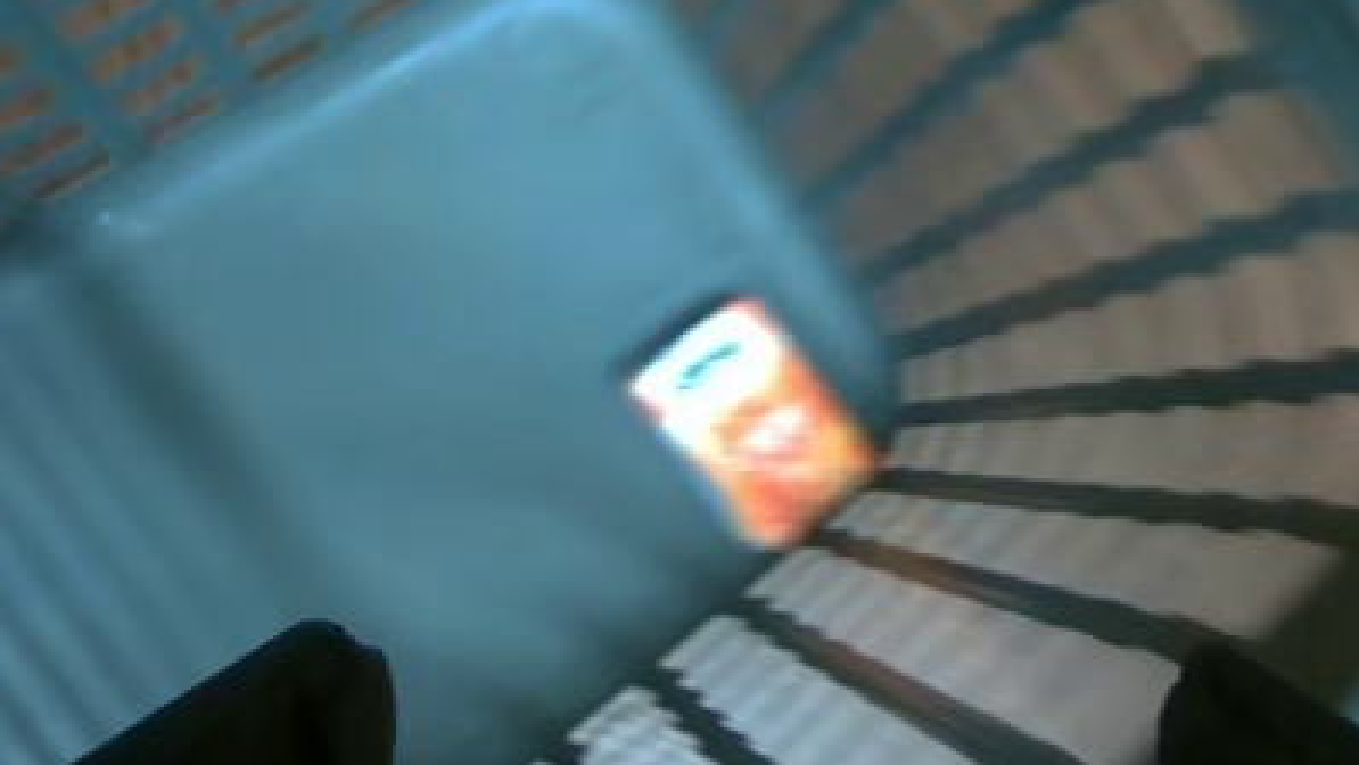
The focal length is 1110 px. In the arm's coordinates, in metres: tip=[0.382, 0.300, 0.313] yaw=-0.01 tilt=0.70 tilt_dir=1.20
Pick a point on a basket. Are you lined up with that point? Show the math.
Basket: at (312, 39)
Where the gripper would land, going straight down: (515, 550)
Offset right in the image ≈ -0.075 m
Offset up in the image ≈ 0.160 m
Image right, in the arm's axes = (cos(yaw), sin(yaw)) = (cos(-0.01), sin(-0.01)) = (1.000, -0.010)
Image up, in the arm's axes = (-sin(yaw), cos(yaw)) = (0.010, 1.000)
Move = offset right × image right + offset up × image up = -0.075 × (1.000, -0.010) + 0.160 × (0.010, 1.000) = (-0.073, 0.161) m
New position = tip + move = (0.382, 0.300) + (-0.073, 0.161) = (0.309, 0.461) m
Distance to move = √((-0.073)² + 0.161²) = 0.177 m
Lined up (within 0.02 m)? 0.177 ≥ 0.02, so no
